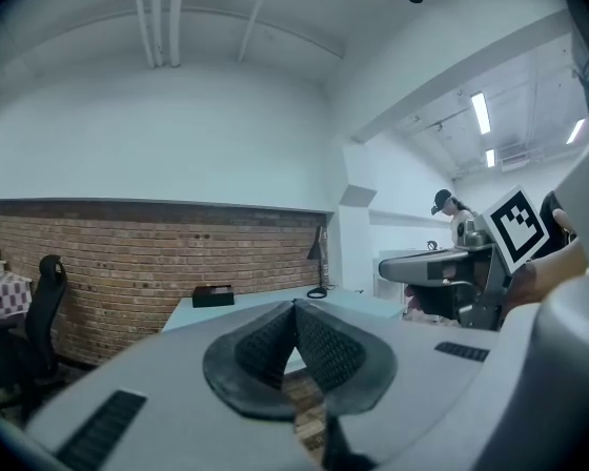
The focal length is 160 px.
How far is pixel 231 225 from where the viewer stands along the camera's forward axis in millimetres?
1168

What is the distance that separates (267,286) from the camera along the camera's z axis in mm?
1256

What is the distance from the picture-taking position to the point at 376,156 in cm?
192.7

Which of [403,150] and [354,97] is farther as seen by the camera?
[403,150]

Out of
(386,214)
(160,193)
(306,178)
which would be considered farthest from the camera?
(386,214)

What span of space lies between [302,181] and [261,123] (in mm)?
629

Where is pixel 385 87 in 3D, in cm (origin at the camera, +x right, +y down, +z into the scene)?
(77.9, -123.1, 90.9)

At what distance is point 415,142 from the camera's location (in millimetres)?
2540

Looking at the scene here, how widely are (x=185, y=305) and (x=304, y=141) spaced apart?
162.2 centimetres

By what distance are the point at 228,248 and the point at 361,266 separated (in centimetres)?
118.1

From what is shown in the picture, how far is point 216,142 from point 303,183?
2.537ft

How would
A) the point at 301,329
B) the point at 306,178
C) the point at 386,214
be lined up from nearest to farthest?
the point at 301,329 < the point at 306,178 < the point at 386,214

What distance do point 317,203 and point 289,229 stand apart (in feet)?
1.09

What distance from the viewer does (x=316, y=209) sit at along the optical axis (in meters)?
1.34

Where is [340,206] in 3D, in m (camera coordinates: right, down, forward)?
(0.415, -0.260, 1.392)

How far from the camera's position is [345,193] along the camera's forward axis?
132.0cm

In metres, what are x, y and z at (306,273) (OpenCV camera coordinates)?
(0.109, 0.348, 1.419)

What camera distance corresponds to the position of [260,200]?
1.13 meters

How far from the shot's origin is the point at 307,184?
1.32m

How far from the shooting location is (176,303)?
0.94 m

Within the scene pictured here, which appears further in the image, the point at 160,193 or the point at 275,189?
the point at 275,189

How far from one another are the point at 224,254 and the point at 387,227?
1.99 meters

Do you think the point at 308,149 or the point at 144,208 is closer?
the point at 144,208
